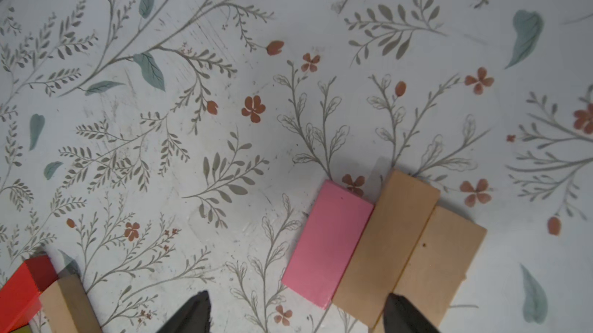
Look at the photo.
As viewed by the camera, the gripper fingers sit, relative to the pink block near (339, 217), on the left.
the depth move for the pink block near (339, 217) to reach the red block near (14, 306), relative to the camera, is farther
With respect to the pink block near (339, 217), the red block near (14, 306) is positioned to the left in the frame.
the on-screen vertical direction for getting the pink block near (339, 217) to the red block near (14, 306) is down
